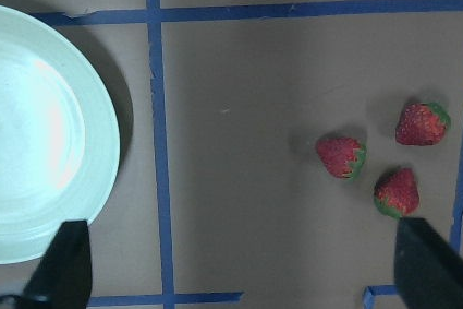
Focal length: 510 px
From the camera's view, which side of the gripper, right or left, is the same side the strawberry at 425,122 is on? Right.
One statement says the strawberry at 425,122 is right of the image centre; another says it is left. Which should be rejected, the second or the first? The second.
